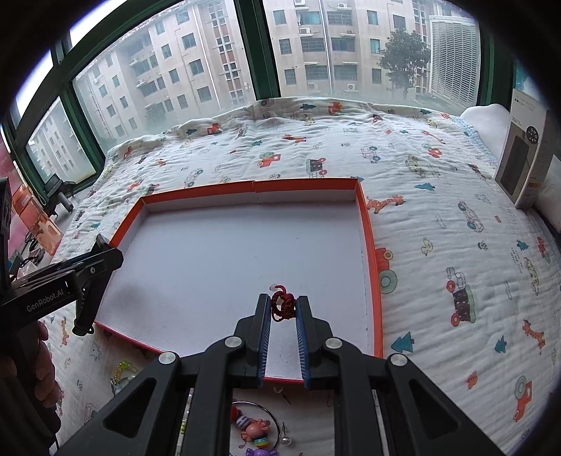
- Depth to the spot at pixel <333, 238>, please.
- 20.0 centimeters.
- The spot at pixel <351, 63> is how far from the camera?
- 33.4 centimeters.
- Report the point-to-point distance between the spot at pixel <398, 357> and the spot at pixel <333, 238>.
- 14.4 centimeters.
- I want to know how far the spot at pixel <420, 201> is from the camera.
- 21.5 centimeters.
